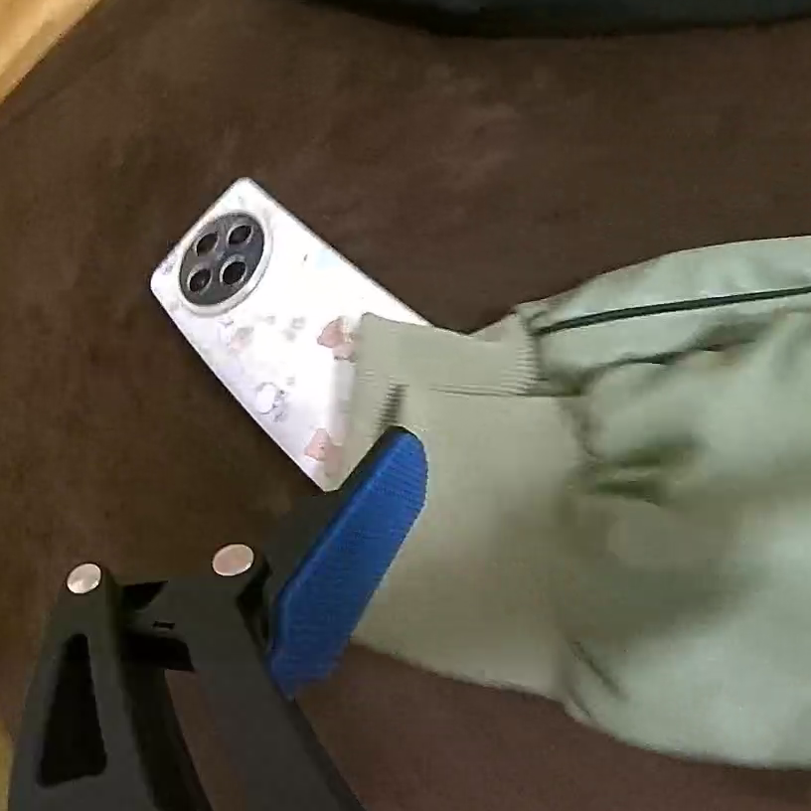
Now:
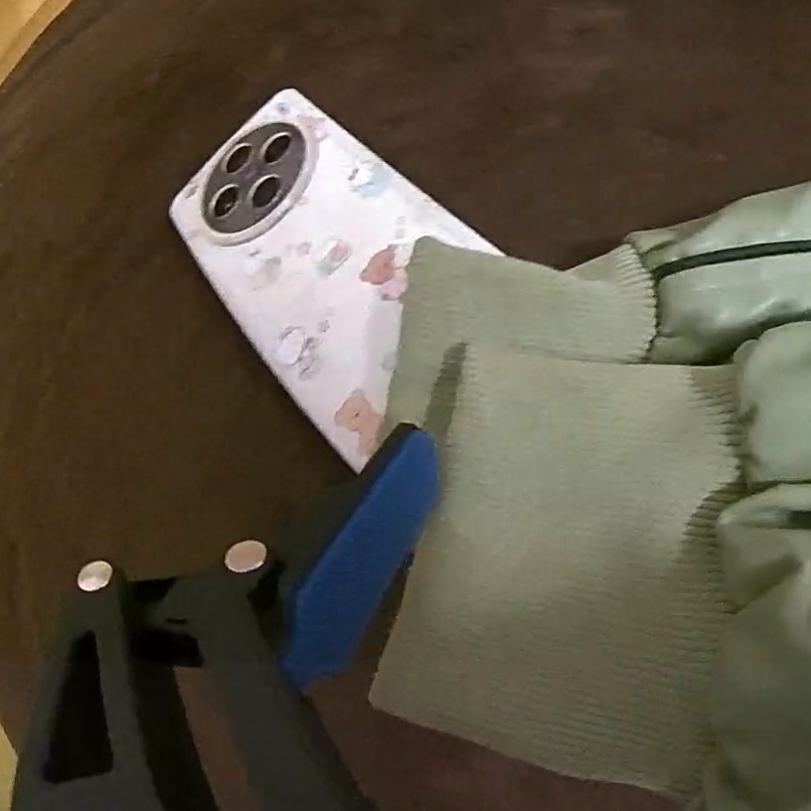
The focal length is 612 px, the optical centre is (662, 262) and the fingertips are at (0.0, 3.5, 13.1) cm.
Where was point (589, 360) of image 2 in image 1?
[489, 399]
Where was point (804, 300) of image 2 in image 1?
[644, 349]
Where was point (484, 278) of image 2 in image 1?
[411, 344]
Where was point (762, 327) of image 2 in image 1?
[613, 371]
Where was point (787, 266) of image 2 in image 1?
[631, 326]
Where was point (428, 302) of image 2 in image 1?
[371, 364]
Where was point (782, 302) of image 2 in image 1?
[627, 351]
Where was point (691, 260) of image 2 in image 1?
[559, 325]
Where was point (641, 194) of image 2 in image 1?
[530, 270]
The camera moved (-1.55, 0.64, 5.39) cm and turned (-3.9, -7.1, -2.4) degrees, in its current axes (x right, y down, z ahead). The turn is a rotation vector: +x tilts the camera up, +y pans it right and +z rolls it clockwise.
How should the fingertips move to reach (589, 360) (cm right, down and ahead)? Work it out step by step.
Match in image 1: (489, 399)
Lens distortion: too large to triangulate
Depth by eye ~ 13.7 cm
Right of the camera = (x - centre x) * depth / focal length = (589 - 662) * 13.7 / 612 = -1.6 cm
Down from the camera = (y - centre y) * depth / focal length = (360 - 262) * 13.7 / 612 = 2.2 cm
Offset = (right, down, depth) - fingertips = (-1.6, 2.2, 13.7) - (0.0, 3.5, 13.1) = (-1.6, -1.3, 0.6) cm
Between the fingers? maybe
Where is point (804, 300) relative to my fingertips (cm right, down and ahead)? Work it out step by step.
Match in image 1: (644, 349)
Lens distortion: small
Corrected for the turn = (644, 349) rotated by (3.9, 7.1, 2.4) degrees = (717, 308)
Parallax in x = 717 - 804 = -87 px
Pixels from centre = 717 - 662 = 55 px
Depth = (focal length * move right - pixels from centre * move ahead) / parallax = (612 * (-1.55) - 55 * 5.39) / (-87) = (-948.6 - 296.45) / (-87) = -1245.05 / (-87) = 14.3 cm
Right of the camera = (x - centre x) * depth / focal length = (804 - 662) * 14.3 / 612 = 3.3 cm
Down from the camera = (y - centre y) * depth / focal length = (300 - 262) * 14.3 / 612 = 0.9 cm
Offset = (right, down, depth) - fingertips = (3.3, 0.9, 14.3) - (0.0, 3.5, 13.1) = (3.3, -2.6, 1.2) cm
Between the fingers? no
